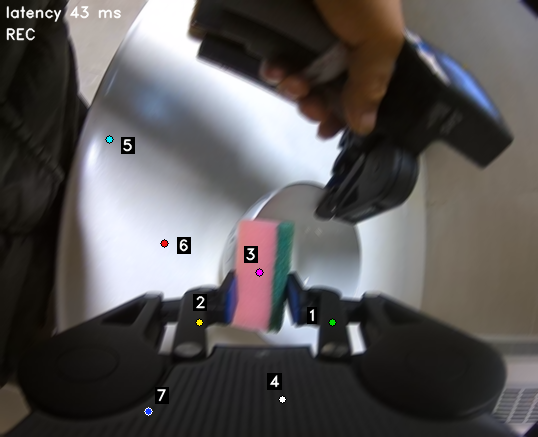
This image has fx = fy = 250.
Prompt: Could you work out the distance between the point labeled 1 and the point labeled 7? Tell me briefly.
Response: Around 2.3 in.

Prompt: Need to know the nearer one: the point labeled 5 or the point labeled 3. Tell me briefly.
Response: That would be the point labeled 3.

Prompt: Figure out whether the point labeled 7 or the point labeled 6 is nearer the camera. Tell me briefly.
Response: The closer one is the point labeled 7.

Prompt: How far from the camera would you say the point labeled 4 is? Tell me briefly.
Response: Looks like 1.6 in.

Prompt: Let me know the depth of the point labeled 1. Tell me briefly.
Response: Close to 2.9 in.

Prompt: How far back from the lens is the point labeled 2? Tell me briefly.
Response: Roughly 2.9 in.

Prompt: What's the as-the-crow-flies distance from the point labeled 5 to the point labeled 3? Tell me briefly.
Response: approx 6.6 in

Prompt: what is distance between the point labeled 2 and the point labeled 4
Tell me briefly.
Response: Just about 1.6 in.

